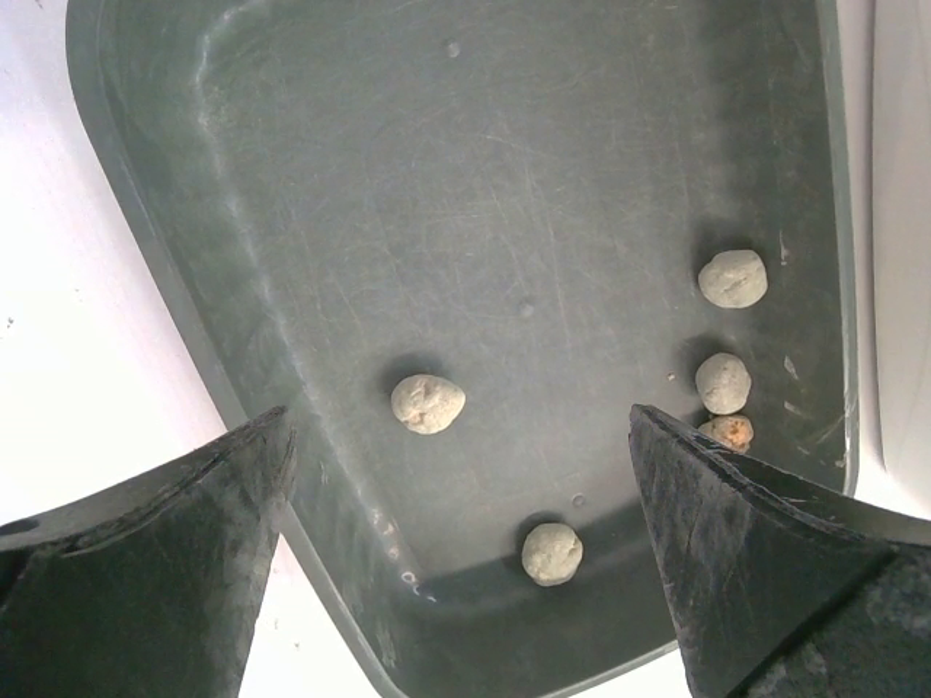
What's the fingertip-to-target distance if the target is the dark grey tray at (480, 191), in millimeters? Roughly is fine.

138

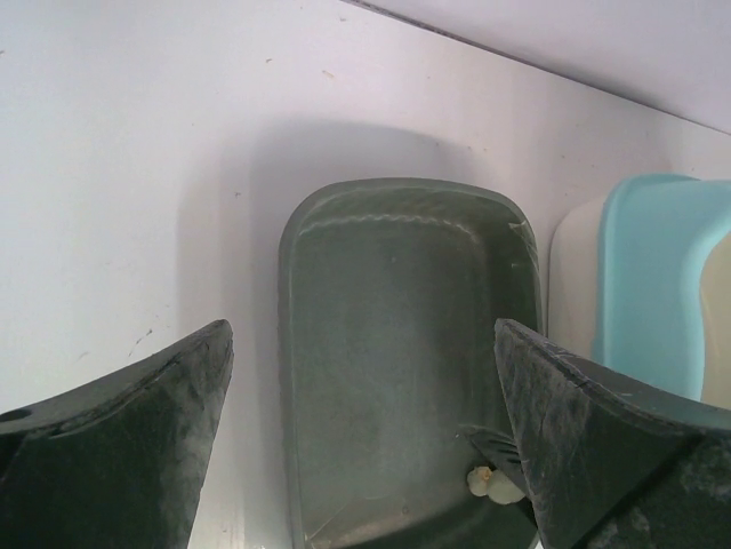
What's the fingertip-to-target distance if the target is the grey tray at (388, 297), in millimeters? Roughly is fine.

265

